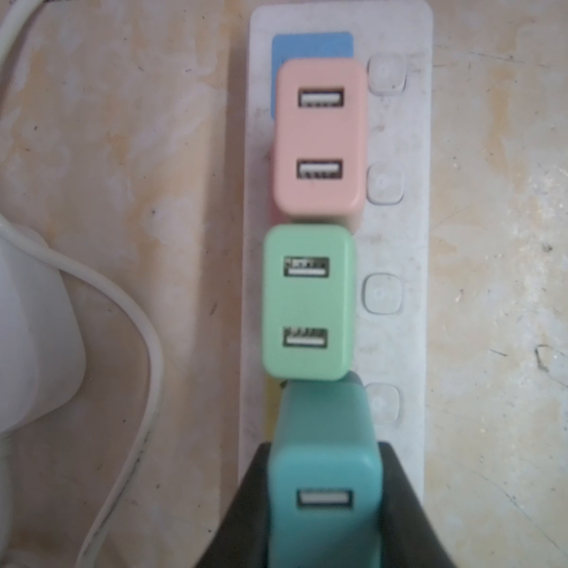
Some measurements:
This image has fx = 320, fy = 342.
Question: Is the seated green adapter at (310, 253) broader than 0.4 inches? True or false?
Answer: true

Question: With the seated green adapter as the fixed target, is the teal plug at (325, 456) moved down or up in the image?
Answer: up

